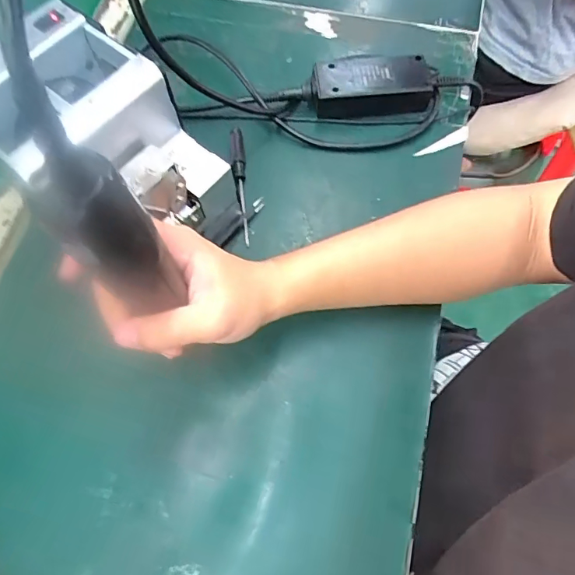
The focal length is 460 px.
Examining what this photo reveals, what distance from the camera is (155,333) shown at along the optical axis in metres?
0.262

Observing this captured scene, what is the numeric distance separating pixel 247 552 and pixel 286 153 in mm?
356

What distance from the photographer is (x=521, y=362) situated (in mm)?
337

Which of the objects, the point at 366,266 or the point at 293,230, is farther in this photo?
the point at 293,230

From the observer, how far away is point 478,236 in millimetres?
351

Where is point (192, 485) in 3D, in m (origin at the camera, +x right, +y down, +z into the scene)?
(-0.073, 0.152, 0.353)

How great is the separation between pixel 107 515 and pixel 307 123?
39.8 cm

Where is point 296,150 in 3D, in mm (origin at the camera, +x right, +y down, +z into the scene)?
(9, -140, 467)

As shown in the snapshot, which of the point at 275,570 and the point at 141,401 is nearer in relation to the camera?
the point at 275,570

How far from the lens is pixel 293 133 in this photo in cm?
47.3

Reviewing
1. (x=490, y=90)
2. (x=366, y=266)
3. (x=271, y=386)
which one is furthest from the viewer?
(x=490, y=90)

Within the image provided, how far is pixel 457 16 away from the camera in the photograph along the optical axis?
0.536 m

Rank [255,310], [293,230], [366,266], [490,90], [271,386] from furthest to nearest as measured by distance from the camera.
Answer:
[490,90]
[293,230]
[271,386]
[366,266]
[255,310]

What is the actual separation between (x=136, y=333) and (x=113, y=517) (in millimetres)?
176

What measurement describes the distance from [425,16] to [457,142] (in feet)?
0.591

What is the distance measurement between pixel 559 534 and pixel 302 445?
0.183 m

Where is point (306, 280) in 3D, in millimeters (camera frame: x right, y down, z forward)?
(14, -5, 328)

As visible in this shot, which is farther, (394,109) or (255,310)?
(394,109)

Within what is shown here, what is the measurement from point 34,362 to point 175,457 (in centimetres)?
14.8

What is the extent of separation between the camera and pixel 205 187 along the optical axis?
36.5 centimetres

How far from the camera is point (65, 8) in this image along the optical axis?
0.347 meters

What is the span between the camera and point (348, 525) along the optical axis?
13.53 inches

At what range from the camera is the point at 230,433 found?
364 millimetres
